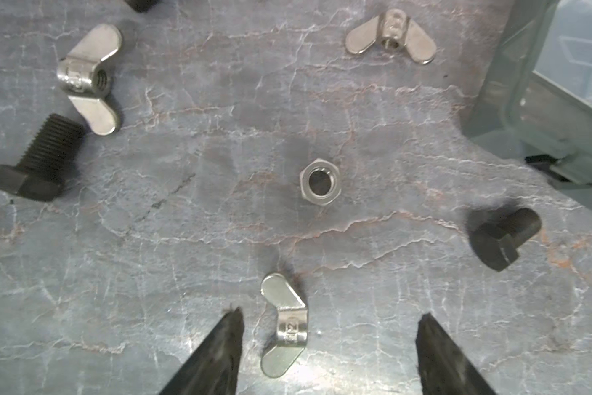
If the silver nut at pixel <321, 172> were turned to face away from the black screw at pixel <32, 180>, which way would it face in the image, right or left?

right

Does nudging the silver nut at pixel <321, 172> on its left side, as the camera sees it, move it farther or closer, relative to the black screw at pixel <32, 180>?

farther

